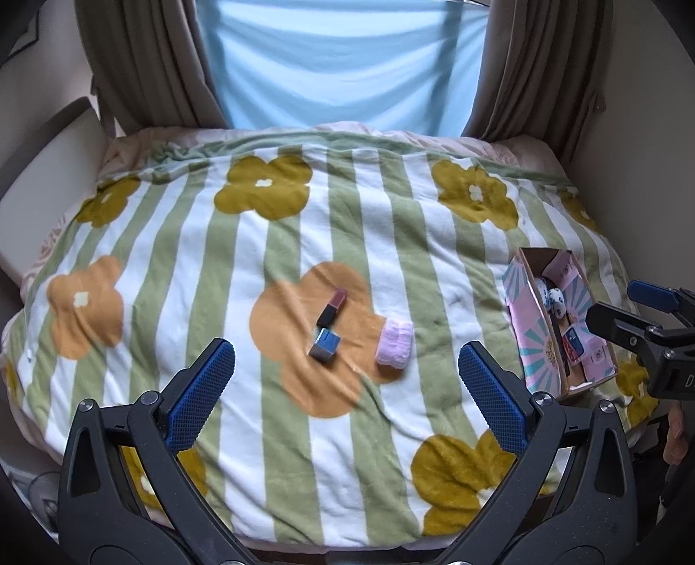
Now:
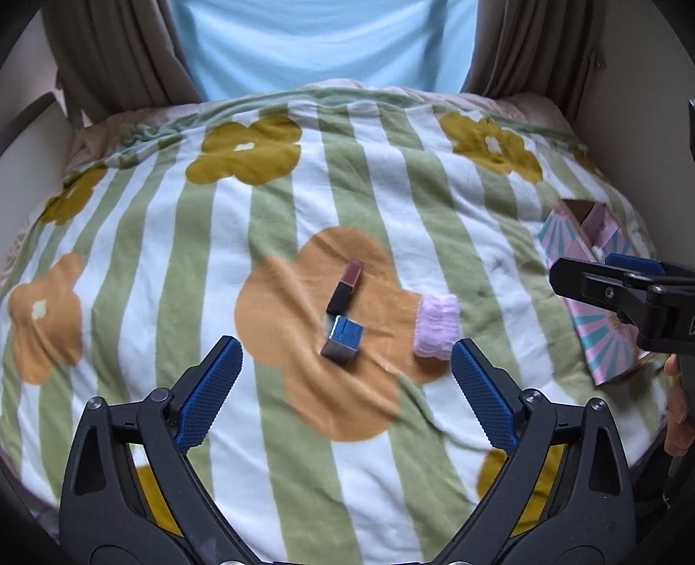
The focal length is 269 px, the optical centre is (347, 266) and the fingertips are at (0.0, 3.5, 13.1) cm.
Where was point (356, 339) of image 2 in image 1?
[334, 346]
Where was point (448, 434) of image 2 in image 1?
[394, 423]
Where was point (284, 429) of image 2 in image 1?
[277, 404]
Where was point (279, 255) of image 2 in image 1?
[285, 279]
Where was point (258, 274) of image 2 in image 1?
[269, 292]
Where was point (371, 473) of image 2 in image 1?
[333, 442]
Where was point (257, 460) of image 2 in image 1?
[255, 425]
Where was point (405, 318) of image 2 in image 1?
[372, 335]
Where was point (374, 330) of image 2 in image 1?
[349, 341]
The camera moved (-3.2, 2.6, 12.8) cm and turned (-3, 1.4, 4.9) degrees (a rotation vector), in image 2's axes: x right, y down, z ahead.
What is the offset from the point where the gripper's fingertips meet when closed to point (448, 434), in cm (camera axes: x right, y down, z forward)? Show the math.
Same point in image 1: (394, 423)
Lens distortion: too large to triangulate
Depth ≈ 24.6 cm
Right of the camera ≈ 11.5 cm
Down from the camera ≈ 19.2 cm
Offset = (right, down, depth) - fingertips = (11.5, 19.2, 24.6) - (0.0, 3.5, 13.1) = (11.5, 15.7, 11.5) cm
Between the fingers? no
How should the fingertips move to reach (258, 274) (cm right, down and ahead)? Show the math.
Same point in image 1: (269, 292)
Lens distortion: too large to triangulate
Depth ≈ 36.0 cm
Right of the camera ≈ -12.5 cm
Down from the camera ≈ 1.0 cm
Offset = (right, down, depth) - fingertips = (-12.5, 1.0, 36.0) - (0.0, 3.5, 13.1) = (-12.5, -2.5, 22.9) cm
Between the fingers? no
